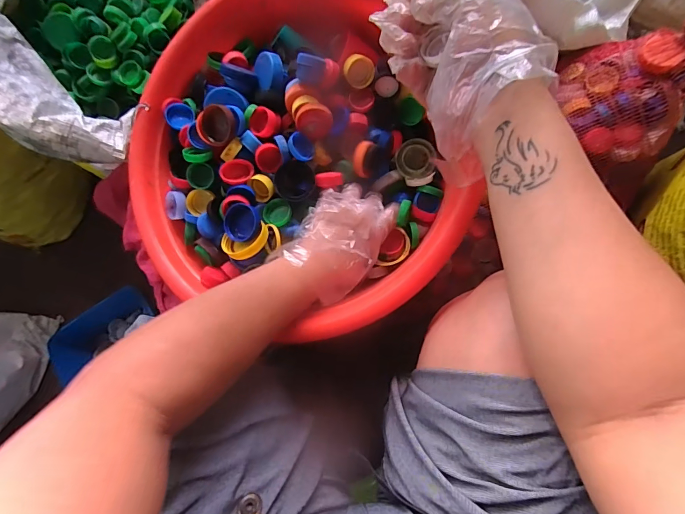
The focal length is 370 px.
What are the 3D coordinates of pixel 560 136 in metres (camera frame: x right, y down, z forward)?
(0.136, -0.076, 0.232)

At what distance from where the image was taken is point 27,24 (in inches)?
19.77

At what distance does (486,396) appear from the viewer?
27.5cm

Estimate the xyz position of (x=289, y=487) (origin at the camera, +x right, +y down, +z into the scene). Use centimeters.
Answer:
(-4.7, 20.5, 33.4)

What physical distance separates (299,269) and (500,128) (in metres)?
0.196

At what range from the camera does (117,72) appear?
48.3 cm

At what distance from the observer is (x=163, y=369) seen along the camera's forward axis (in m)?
0.228

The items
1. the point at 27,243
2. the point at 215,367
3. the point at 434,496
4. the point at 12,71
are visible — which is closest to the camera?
the point at 215,367

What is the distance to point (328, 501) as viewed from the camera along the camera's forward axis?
361mm

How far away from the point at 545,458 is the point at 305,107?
14.56 inches

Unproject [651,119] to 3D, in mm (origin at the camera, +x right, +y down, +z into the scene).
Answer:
(321, -144, 385)

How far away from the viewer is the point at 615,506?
187 mm

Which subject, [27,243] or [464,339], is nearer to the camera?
[464,339]

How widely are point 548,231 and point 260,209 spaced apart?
0.289 metres

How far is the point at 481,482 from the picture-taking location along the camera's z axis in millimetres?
270

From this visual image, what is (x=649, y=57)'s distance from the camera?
37.7cm

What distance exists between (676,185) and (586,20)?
209 mm

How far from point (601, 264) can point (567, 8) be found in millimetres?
346

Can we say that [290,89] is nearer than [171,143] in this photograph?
Yes

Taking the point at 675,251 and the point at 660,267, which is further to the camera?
the point at 675,251

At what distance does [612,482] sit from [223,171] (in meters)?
0.391

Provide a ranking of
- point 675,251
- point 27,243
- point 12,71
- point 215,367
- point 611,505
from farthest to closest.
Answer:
1. point 27,243
2. point 12,71
3. point 675,251
4. point 215,367
5. point 611,505

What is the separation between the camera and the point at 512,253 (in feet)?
0.805
